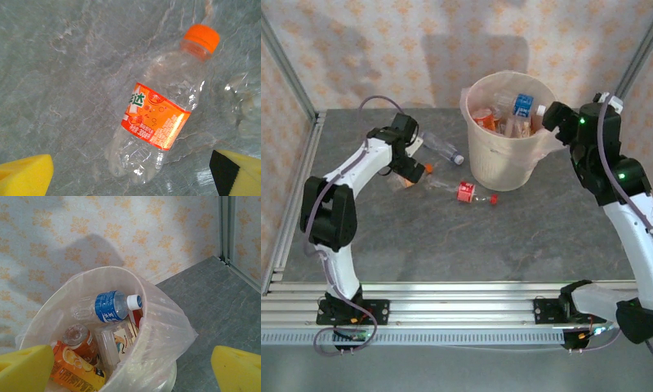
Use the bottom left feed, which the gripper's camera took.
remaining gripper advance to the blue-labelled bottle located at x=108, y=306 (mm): 202
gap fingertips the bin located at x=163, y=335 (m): 0.139
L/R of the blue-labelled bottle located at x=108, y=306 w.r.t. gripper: left
